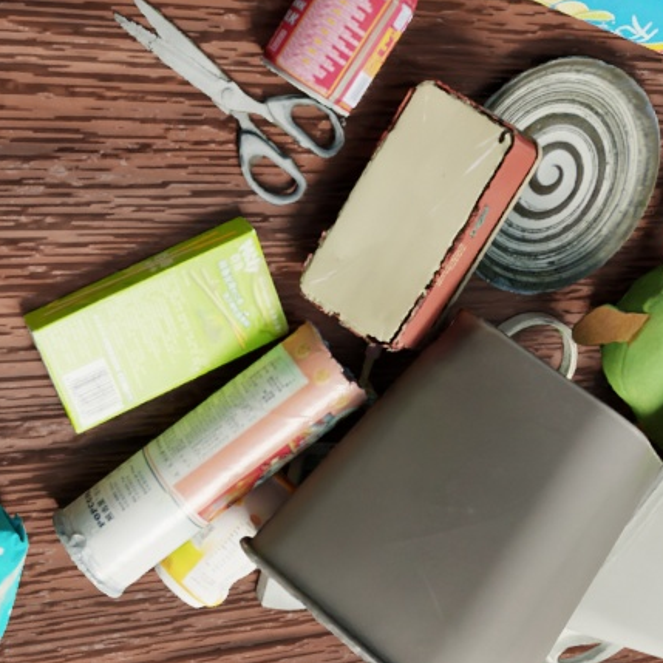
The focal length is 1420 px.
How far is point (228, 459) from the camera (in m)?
0.911
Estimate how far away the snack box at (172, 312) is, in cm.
92.4
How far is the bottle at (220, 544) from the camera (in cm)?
99.4
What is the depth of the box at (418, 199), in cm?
92.9
